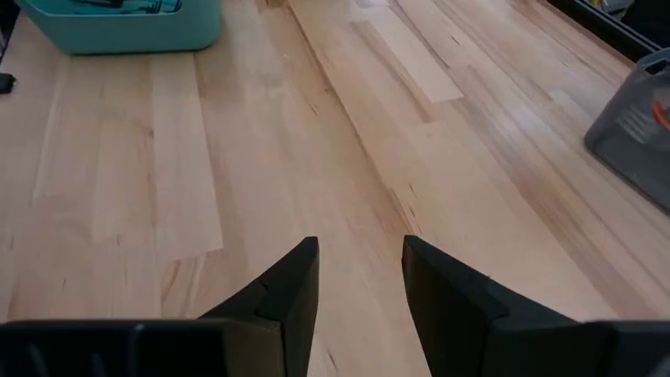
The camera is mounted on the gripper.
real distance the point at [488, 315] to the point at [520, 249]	0.24 metres.
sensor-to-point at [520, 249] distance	0.26 metres.
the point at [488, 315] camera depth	0.06 metres.
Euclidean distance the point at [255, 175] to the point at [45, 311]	0.17 metres.
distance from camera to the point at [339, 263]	0.25 metres.
